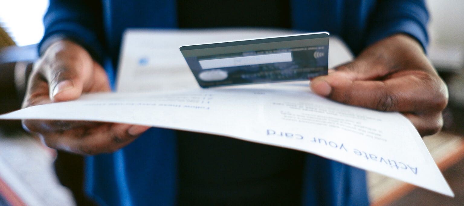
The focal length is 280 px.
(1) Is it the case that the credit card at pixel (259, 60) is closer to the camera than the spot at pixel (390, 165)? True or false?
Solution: False
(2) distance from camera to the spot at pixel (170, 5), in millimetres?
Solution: The range from the camera to the spot at pixel (170, 5) is 246 millimetres.
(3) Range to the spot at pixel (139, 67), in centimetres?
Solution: From the lens, the spot at pixel (139, 67) is about 23.7 centimetres away.
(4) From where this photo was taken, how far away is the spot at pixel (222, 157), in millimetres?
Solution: The distance from the camera to the spot at pixel (222, 157) is 251 millimetres.
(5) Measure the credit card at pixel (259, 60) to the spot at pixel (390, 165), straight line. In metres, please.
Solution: distance from the credit card at pixel (259, 60) to the spot at pixel (390, 165) is roughly 0.088 metres
